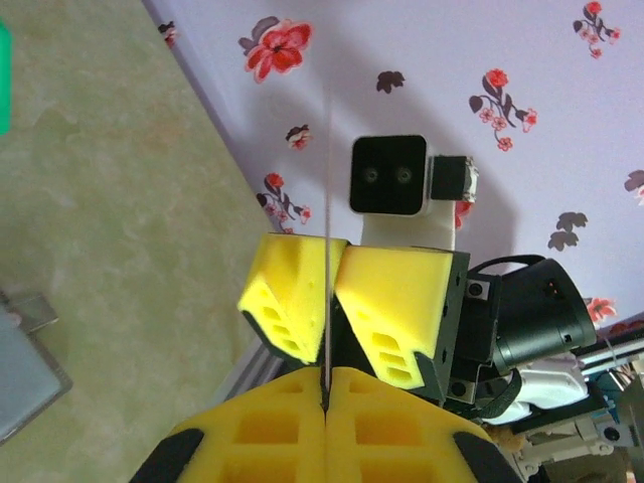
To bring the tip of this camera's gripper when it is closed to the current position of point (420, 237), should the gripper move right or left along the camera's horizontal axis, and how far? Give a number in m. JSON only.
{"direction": "right", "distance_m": 0.049}

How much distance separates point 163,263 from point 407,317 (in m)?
0.32

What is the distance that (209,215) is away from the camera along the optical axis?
1.628 ft

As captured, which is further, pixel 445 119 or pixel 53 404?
pixel 445 119

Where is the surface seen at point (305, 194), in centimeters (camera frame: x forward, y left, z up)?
(67.5, 2.8, 7.9)

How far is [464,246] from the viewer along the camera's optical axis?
648 mm

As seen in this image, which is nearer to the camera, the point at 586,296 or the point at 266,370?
the point at 266,370

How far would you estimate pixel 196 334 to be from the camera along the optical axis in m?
0.39

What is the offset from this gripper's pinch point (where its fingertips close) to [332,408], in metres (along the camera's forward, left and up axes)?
(-0.026, -0.001, 0.000)

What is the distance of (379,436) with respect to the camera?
2.75 inches

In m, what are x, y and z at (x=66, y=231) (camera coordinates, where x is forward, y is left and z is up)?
(0.310, 0.202, 0.007)

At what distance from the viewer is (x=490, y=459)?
55mm

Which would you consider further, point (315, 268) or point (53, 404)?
point (53, 404)

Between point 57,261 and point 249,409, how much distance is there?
28.9 centimetres

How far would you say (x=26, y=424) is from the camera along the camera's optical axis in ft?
0.75

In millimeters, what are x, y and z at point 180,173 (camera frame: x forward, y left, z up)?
(479, 172, 82)

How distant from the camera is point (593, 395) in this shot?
42.2 centimetres

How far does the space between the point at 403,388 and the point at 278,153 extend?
22.21 inches

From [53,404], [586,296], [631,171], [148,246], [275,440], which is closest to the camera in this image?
[275,440]

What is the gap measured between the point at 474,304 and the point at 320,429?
145 millimetres

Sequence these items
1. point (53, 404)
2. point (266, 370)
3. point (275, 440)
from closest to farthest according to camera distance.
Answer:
point (275, 440), point (53, 404), point (266, 370)

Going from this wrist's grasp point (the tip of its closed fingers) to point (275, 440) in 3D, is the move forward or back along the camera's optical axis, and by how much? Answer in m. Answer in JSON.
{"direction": "back", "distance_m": 0.026}

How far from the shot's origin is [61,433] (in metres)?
0.24

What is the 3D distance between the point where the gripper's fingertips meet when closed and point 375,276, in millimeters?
37

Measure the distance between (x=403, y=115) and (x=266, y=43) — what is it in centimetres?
24.1

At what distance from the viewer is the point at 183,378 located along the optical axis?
34.8 centimetres

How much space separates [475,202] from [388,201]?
1.535 ft
